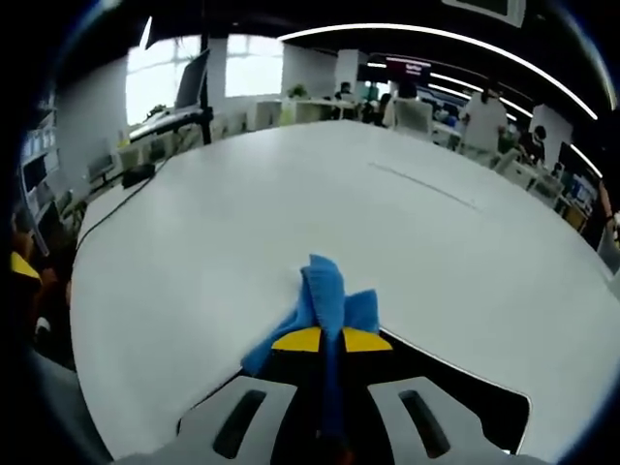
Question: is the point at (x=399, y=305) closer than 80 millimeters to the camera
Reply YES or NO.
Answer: NO

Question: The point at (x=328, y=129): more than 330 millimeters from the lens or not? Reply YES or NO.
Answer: YES

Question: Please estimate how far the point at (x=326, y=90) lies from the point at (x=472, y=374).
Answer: about 7082 millimeters

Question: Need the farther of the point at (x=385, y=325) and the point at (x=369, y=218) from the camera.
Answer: the point at (x=369, y=218)

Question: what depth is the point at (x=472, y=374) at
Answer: about 94 millimeters

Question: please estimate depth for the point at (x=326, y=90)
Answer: about 5323 millimeters

